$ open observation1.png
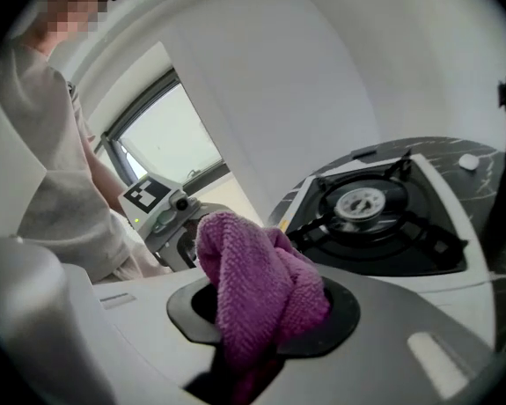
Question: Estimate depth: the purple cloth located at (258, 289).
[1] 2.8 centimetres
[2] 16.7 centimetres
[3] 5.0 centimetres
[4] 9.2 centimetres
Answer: 3

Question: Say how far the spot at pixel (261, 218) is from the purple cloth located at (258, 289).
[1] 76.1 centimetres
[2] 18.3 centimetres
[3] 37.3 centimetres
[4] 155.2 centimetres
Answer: 1

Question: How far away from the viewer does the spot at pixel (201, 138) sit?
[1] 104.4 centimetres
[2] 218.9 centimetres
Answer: 1

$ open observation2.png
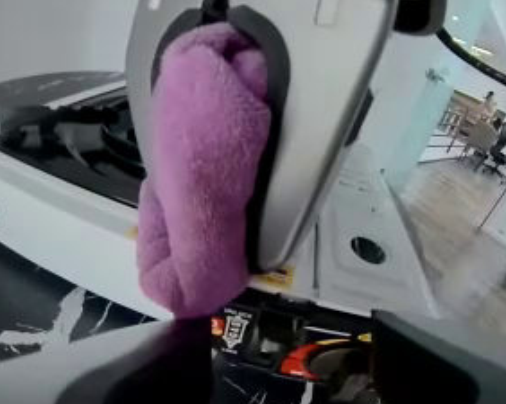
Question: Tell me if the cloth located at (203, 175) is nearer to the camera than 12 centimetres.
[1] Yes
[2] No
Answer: 1

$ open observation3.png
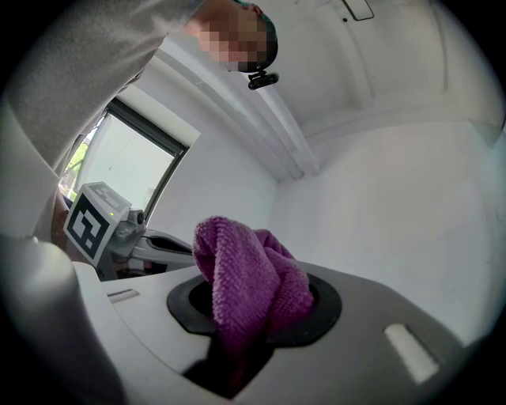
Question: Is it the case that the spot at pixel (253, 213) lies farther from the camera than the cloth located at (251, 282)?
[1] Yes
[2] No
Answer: 1

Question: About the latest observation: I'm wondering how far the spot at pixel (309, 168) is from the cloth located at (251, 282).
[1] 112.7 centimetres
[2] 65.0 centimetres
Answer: 1

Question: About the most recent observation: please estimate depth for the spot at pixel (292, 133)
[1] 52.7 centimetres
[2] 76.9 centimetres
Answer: 2

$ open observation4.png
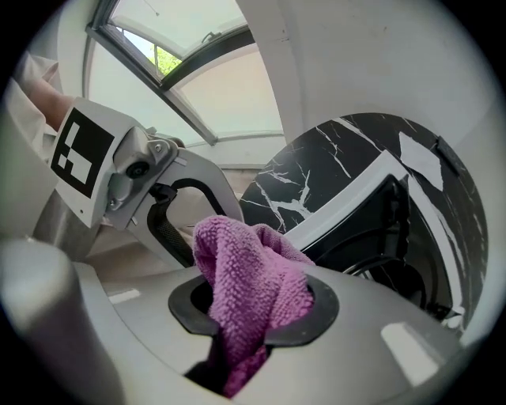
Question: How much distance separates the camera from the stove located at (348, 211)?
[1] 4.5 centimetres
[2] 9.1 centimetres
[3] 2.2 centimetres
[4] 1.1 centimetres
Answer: 2

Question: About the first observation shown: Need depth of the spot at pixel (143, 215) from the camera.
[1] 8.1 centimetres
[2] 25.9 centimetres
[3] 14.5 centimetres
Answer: 3

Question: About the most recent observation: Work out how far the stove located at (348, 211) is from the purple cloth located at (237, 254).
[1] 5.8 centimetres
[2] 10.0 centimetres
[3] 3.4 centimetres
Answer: 2

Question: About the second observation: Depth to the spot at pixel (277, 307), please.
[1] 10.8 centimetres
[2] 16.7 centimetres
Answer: 1

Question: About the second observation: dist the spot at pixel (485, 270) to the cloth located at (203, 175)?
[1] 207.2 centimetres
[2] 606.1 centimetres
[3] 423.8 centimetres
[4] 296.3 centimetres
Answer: 1

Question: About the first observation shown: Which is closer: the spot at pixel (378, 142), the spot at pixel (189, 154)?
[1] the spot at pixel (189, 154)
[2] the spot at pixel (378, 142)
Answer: 2

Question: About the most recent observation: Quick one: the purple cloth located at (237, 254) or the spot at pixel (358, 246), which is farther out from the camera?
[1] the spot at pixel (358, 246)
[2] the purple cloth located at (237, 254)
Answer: 1

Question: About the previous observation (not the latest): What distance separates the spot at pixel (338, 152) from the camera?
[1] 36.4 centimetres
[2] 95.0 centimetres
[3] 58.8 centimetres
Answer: 2

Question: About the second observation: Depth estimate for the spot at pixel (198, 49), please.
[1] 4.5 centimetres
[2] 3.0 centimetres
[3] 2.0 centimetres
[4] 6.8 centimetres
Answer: 4

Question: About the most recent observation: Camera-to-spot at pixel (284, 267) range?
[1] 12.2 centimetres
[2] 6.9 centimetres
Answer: 2

